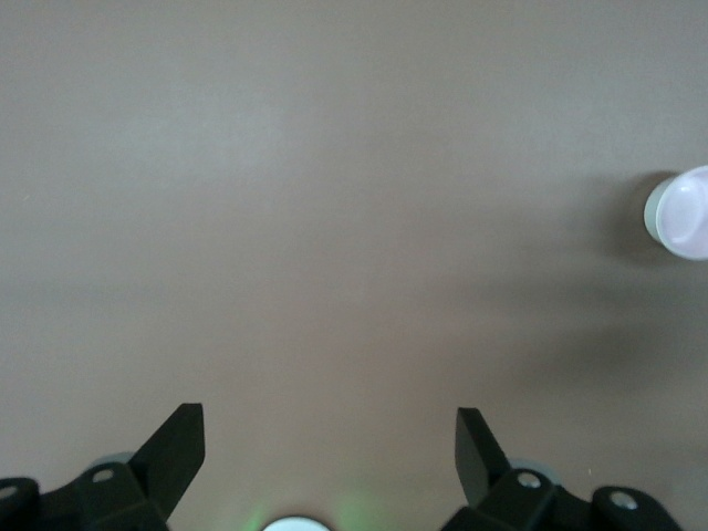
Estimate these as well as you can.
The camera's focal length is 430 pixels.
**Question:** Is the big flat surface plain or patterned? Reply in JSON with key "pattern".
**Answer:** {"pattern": "plain"}

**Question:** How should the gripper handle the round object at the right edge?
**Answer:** Move right to bring it fully into view, then grip it gently by its sides.

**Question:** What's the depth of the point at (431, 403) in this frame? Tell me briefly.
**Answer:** Approximately 66.2 centimeters.

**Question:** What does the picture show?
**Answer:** Two black gripper fingers face a plain greyish-beige surface, with a pale round object at the right edge and a white rounded shape at the bottom.

